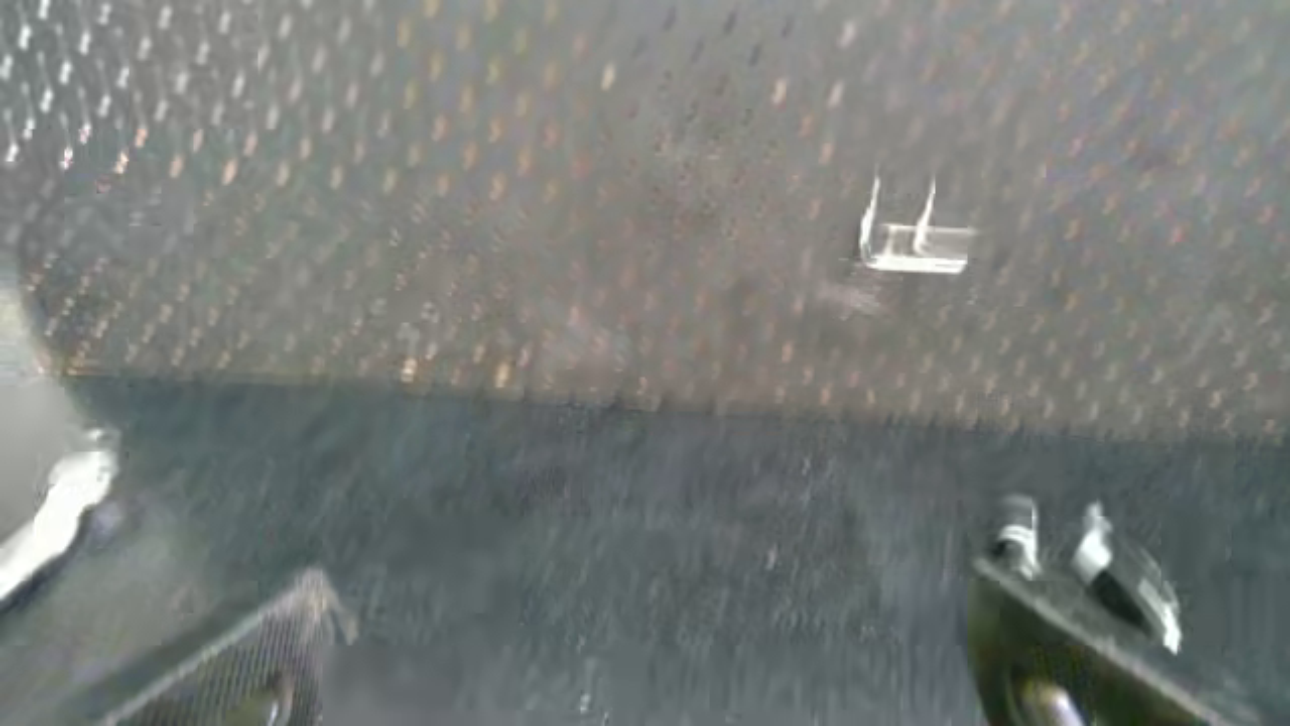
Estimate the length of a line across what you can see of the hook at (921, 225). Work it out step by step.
Real size ≈ 5.8 cm
Edges: (861, 221), (975, 229)
Size in the image = sqrt((975 - 861)^2 + (229 - 221)^2) = 114 px
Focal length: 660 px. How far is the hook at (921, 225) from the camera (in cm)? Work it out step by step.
Depth = focal length * real size / size in the image = 660 * 5.8 / 114 = 33.6 cm
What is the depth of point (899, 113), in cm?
29.6
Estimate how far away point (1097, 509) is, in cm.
32.1
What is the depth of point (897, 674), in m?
0.24
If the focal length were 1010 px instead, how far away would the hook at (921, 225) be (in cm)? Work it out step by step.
Depth = focal length * real size / size in the image = 1010 * 5.8 / 114 = 51.4 cm
